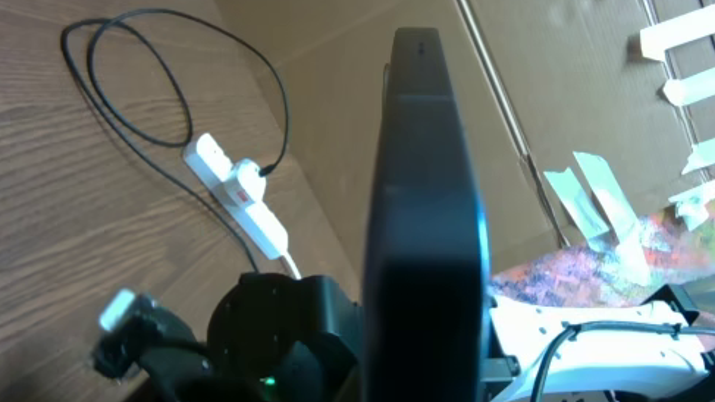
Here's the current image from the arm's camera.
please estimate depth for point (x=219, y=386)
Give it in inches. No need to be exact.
11
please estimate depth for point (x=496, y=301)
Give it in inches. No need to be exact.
12
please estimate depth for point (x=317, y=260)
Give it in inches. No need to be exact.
35
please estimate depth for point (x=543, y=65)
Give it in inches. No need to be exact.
36
